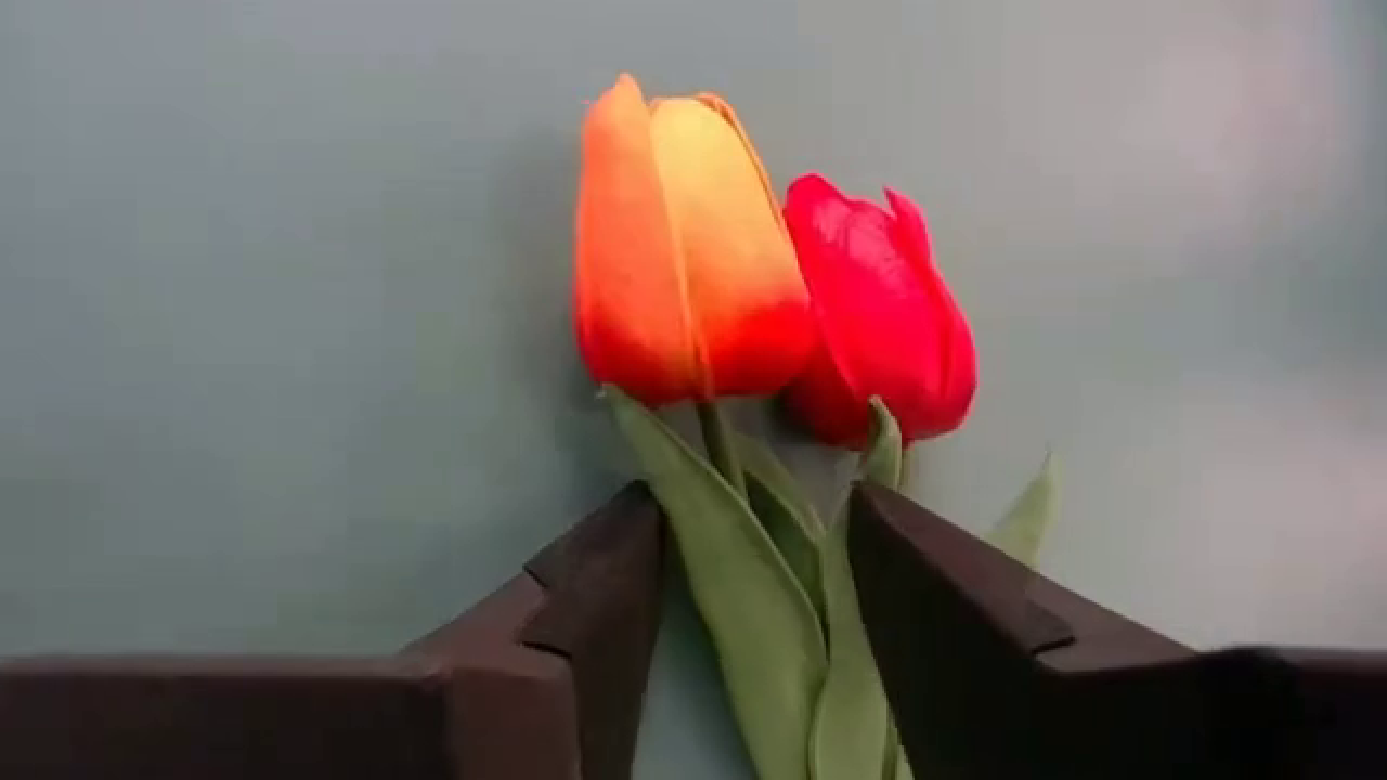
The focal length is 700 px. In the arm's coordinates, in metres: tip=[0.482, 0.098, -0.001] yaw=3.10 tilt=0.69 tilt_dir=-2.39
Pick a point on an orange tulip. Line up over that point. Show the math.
Orange tulip: pixel (675, 239)
Where the gripper would land: (762, 518)
Offset right in the picture: about -0.025 m
Offset up in the picture: about 0.035 m
Picture right, in the arm's axes = (cos(yaw), sin(yaw)) = (cos(3.10), sin(3.10)) = (-0.999, 0.042)
Picture up, in the arm's axes = (-sin(yaw), cos(yaw)) = (-0.042, -0.999)
Move = offset right * picture right + offset up * picture up = -0.025 * (-0.999, 0.042) + 0.035 * (-0.042, -0.999) = (0.024, -0.036) m
Goal = tip + move = (0.482, 0.098) + (0.024, -0.036) = (0.506, 0.062) m
Distance to move = sqrt(0.024^2 + (-0.036)^2) = 0.043 m
Lined up before the move (within 0.02 m)? 0.043 >= 0.02, so no
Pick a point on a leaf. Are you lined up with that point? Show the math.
Leaf: pixel (878, 443)
Where the gripper would land: (762, 518)
Offset right in the picture: about 0.010 m
Offset up in the picture: about 0.010 m
Picture right, in the arm's axes = (cos(yaw), sin(yaw)) = (cos(3.10), sin(3.10)) = (-0.999, 0.042)
Picture up, in the arm's axes = (-sin(yaw), cos(yaw)) = (-0.042, -0.999)
Move = offset right * picture right + offset up * picture up = 0.010 * (-0.999, 0.042) + 0.010 * (-0.042, -0.999) = (-0.010, -0.010) m
Goal = tip + move = (0.482, 0.098) + (-0.010, -0.010) = (0.472, 0.088) m
Distance to move = sqrt((-0.010)^2 + (-0.010)^2) = 0.014 m
Lined up (within 0.02 m)? 0.014 < 0.02, so yes
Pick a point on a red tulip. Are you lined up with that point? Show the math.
Red tulip: pixel (878, 315)
Where the gripper would land: (762, 518)
Offset right in the picture: about 0.007 m
Offset up in the picture: about 0.028 m
Picture right, in the arm's axes = (cos(yaw), sin(yaw)) = (cos(3.10), sin(3.10)) = (-0.999, 0.042)
Picture up, in the arm's axes = (-sin(yaw), cos(yaw)) = (-0.042, -0.999)
Move = offset right * picture right + offset up * picture up = 0.007 * (-0.999, 0.042) + 0.028 * (-0.042, -0.999) = (-0.008, -0.028) m
Goal = tip + move = (0.482, 0.098) + (-0.008, -0.028) = (0.474, 0.070) m
Distance to move = sqrt((-0.008)^2 + (-0.028)^2) = 0.029 m
Lined up (within 0.02 m)? 0.029 >= 0.02, so no
